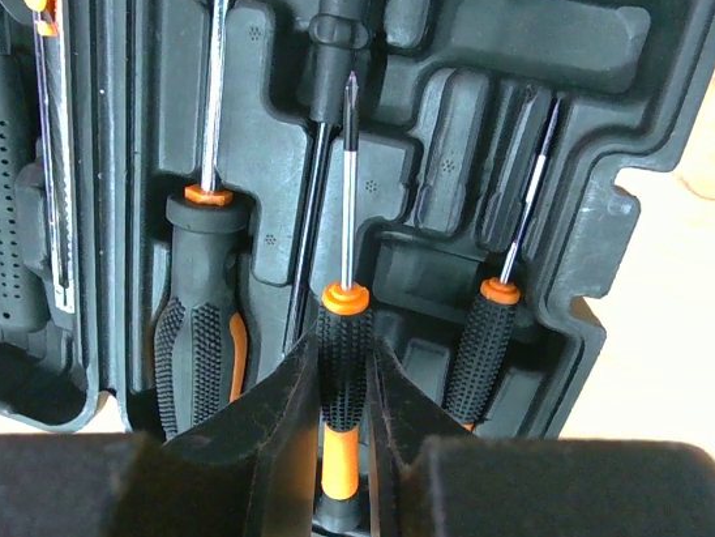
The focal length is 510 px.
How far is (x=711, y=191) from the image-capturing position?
0.460ft

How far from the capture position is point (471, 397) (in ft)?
0.493

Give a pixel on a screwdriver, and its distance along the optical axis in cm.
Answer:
(345, 344), 12.6 cm

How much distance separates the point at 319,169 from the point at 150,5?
64mm

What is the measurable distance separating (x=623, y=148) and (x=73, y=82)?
0.497 ft

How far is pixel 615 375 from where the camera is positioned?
164 mm

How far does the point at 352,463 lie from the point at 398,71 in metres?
0.114

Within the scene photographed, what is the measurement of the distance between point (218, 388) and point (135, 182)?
0.236 ft

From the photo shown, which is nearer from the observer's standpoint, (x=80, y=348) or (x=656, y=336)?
(x=656, y=336)

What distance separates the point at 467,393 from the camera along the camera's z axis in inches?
5.91

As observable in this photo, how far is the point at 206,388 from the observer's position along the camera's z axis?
0.169m

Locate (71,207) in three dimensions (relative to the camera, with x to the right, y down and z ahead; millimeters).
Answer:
(-95, -20, 169)

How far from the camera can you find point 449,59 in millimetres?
140

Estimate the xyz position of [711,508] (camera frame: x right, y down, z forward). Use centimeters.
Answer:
(2.2, 1.5, 3.0)

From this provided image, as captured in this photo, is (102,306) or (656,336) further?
(102,306)

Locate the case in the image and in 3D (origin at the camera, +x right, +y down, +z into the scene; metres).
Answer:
[598, 239], at (0.058, -0.007, 0.121)

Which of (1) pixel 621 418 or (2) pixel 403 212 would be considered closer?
(2) pixel 403 212

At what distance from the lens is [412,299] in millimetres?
165

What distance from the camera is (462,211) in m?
0.136
